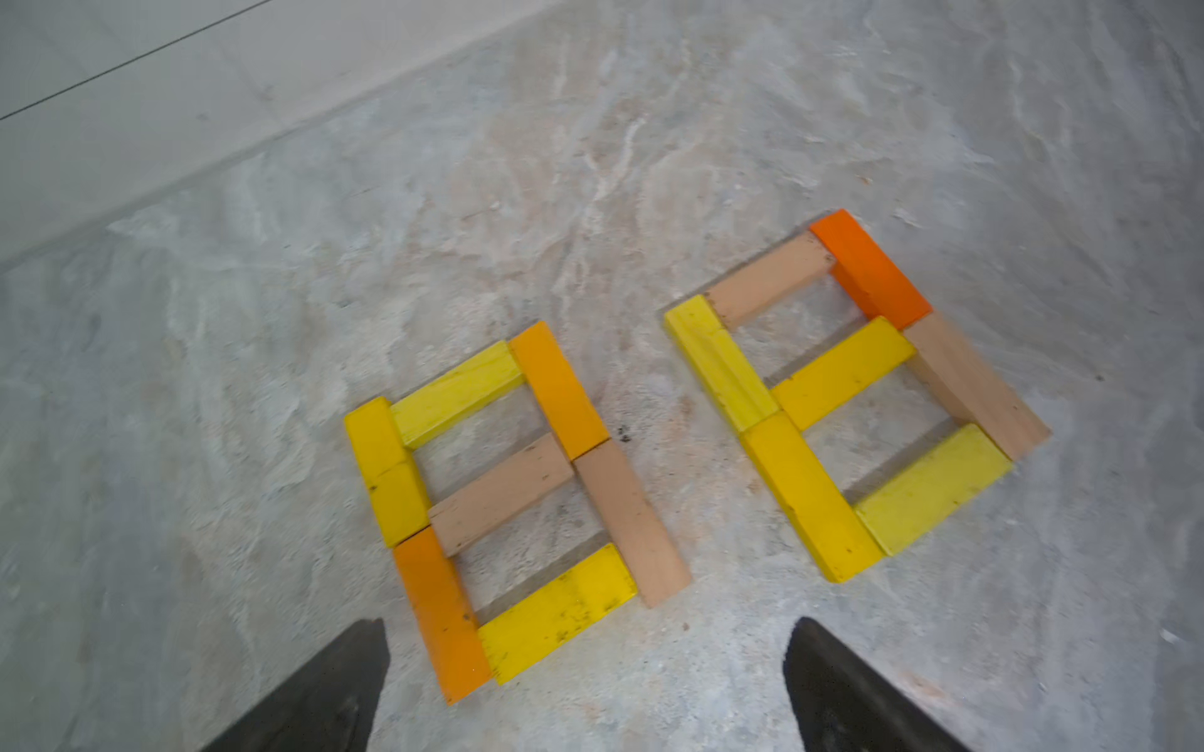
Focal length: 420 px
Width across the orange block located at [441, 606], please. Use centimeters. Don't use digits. three centimetres
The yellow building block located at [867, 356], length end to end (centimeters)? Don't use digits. nine centimetres
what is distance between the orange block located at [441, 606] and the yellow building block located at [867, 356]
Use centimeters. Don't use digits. twenty-nine centimetres
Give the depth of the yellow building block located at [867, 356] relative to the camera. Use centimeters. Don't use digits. twenty-six centimetres
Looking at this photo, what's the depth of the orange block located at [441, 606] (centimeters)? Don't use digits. twenty-four centimetres
